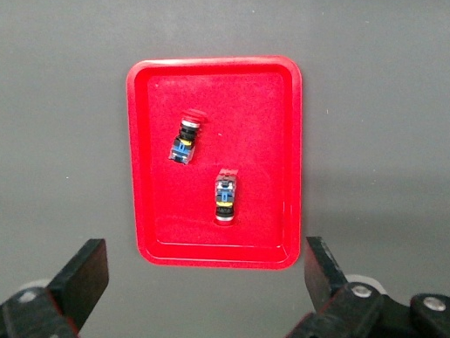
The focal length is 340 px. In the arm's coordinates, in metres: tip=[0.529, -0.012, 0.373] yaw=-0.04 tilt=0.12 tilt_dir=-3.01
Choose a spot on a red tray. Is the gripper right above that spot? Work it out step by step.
Red tray: pixel (248, 97)
Where the gripper would land: (251, 145)
Error right in the picture ≈ -0.004 m
Error up in the picture ≈ 0.075 m
Picture right, in the arm's axes = (cos(yaw), sin(yaw)) = (cos(-0.04), sin(-0.04)) = (0.999, -0.040)
Picture up, in the arm's axes = (-sin(yaw), cos(yaw)) = (0.040, 0.999)
Move = error right × picture right + error up × picture up = -0.004 × (0.999, -0.040) + 0.075 × (0.040, 0.999) = (-0.001, 0.075) m
New position = tip + move = (0.529, -0.012) + (-0.001, 0.075) = (0.528, 0.063) m
Distance to move = √((-0.001)² + 0.075²) = 0.075 m
Lined up (within 0.02 m)? 0.075 ≥ 0.02, so no
